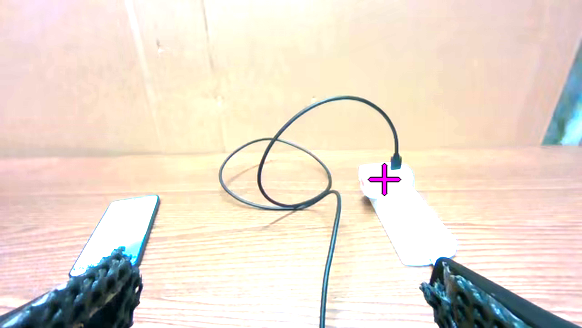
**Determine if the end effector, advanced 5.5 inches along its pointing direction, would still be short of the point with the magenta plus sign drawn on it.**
Yes.

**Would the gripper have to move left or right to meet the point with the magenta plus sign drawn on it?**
Right, as far as I can tell.

